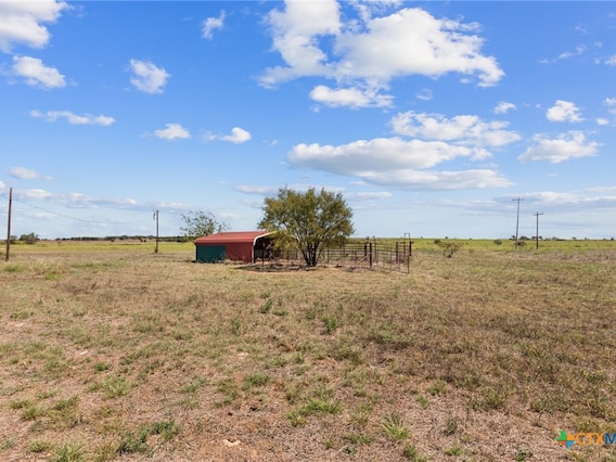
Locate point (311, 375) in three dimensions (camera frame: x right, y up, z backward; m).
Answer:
(0.08, -3.17, -8.44)

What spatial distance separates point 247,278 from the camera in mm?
27317

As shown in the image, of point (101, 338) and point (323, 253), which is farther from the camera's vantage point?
point (323, 253)

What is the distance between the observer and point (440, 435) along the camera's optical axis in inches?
235

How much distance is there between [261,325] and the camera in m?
12.7

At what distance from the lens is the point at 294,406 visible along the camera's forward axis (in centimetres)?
705

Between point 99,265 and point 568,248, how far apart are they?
276 feet

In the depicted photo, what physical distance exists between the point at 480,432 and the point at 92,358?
9.06m

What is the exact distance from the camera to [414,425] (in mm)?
6274

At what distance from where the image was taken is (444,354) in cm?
953

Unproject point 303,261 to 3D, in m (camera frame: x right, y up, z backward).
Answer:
(-0.59, -3.62, -44.71)

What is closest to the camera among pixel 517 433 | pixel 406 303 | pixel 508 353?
pixel 517 433

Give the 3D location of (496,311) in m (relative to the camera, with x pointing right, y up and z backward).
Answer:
(6.90, -2.98, -14.32)

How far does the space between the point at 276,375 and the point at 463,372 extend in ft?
13.2

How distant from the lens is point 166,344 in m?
10.7

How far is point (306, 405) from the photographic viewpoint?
7.00m

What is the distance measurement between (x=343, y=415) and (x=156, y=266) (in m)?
33.6

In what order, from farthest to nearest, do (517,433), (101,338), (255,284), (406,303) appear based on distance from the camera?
(255,284)
(406,303)
(101,338)
(517,433)

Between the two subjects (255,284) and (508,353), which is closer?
(508,353)

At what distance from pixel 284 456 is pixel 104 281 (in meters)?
21.4

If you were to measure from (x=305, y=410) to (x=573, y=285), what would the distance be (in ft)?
70.5

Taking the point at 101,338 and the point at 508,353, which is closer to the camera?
the point at 508,353

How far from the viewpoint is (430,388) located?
7665 mm
